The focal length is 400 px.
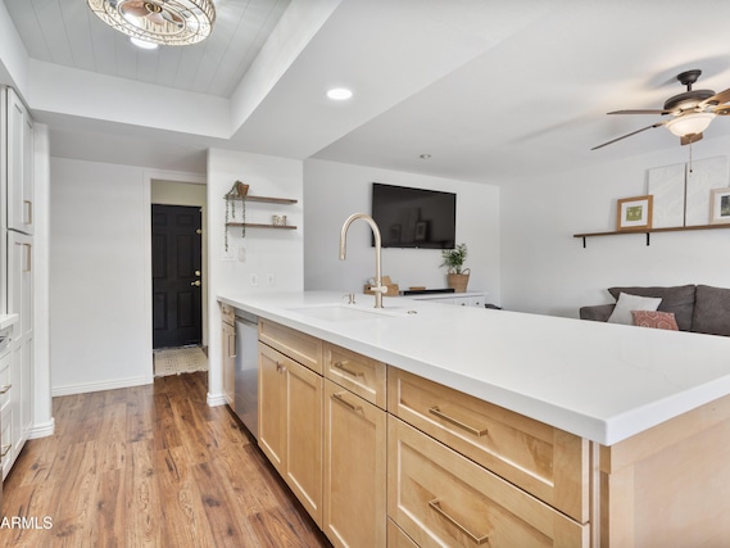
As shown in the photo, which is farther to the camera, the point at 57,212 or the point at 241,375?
the point at 57,212

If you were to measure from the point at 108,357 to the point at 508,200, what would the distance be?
16.7 feet

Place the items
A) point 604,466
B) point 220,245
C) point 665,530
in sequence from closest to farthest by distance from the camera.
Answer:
1. point 604,466
2. point 665,530
3. point 220,245

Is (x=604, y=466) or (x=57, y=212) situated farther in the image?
(x=57, y=212)

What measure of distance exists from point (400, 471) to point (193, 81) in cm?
271

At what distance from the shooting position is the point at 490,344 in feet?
3.60

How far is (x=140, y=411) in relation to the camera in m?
3.06

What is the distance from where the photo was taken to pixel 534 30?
1.92m

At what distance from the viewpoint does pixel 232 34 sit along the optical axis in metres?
2.12

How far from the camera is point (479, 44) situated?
1.69m

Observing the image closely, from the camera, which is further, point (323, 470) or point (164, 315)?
point (164, 315)

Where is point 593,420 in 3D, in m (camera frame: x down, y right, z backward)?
(0.21, 0.33, -0.57)

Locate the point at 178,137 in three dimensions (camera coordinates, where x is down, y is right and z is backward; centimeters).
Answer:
(-99, -135, -292)

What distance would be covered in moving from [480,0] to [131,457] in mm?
2825

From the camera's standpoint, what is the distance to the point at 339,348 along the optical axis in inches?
53.7

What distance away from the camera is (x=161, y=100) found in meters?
2.74

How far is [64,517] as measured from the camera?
176cm

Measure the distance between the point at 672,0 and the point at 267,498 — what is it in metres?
2.88

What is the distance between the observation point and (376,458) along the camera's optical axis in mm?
1151

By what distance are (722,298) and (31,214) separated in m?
5.34

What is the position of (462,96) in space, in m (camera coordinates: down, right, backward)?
(-1.20, 0.66, -2.69)

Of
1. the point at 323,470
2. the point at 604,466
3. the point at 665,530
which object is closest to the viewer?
the point at 604,466

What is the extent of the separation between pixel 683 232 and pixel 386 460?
4271 millimetres
